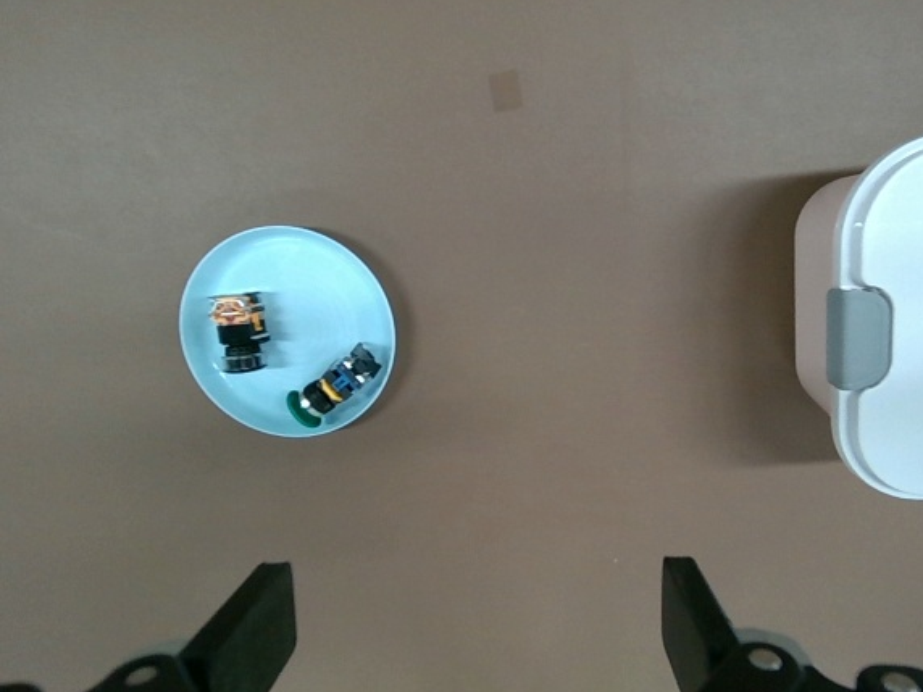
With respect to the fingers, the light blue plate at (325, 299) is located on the left.
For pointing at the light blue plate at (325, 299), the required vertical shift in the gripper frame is up.
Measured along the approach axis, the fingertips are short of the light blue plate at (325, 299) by 38 centimeters.
